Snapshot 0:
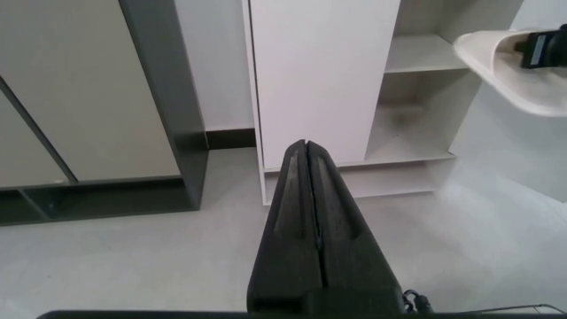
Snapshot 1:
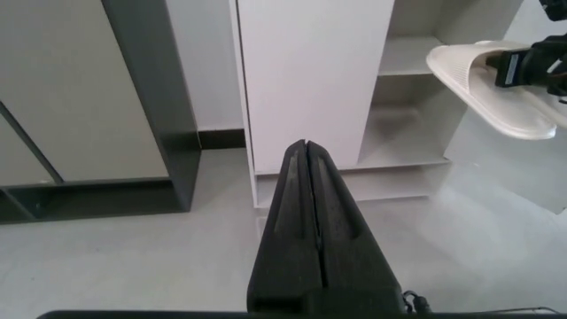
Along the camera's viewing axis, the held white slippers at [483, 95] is 32.7 centimeters out.
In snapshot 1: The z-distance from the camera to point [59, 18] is 38.6 centimeters.
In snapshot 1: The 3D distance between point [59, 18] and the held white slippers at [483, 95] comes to 54.5 centimeters.
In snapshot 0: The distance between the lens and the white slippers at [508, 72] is 32.2 centimeters.
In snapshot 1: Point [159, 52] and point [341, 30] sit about 34.8 centimeters from each other.
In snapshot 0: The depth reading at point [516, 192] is 73.9 centimeters.
